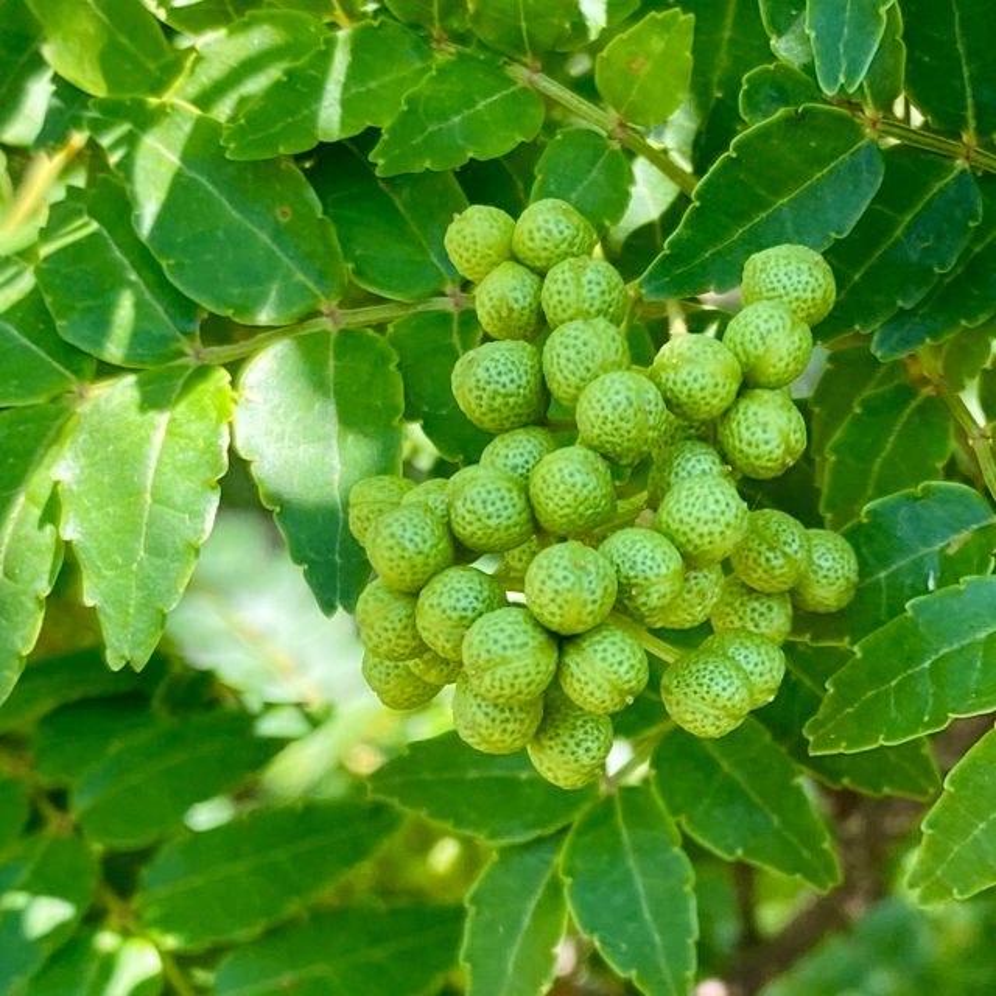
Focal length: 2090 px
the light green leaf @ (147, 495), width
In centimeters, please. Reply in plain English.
Around 1.0cm, I'd say.
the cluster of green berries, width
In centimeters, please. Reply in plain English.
Around 3.0cm, I'd say.
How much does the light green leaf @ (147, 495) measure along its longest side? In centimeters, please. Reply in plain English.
About 1.9cm, I think.
